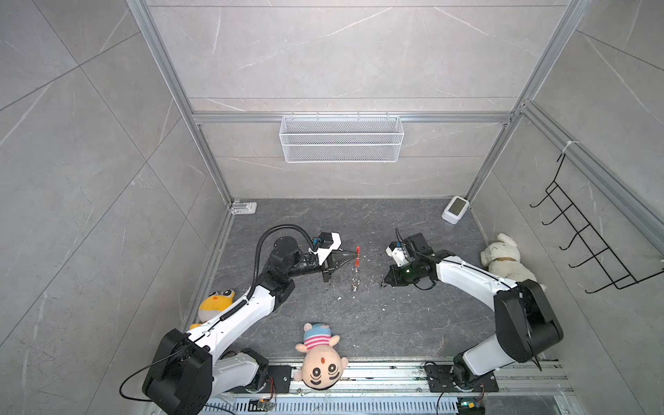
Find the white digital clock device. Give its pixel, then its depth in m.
(458, 206), 1.149 m
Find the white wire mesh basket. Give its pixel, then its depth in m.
(381, 143), 0.899 m
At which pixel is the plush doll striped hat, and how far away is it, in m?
(323, 366), 0.701 m
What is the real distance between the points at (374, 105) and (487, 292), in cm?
72.4
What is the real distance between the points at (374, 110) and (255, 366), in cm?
90.0
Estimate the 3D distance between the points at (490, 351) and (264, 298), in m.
0.513
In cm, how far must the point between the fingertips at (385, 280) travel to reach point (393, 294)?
7.2
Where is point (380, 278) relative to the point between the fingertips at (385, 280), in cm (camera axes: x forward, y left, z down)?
7.2, 0.5, 0.8
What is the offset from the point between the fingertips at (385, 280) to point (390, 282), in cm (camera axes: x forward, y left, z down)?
-9.2, 0.0, -1.5
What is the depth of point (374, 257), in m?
1.031
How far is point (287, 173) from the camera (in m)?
1.165
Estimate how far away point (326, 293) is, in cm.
92.8
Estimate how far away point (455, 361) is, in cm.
68.9
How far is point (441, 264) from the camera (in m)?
0.628
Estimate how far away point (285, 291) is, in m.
0.602
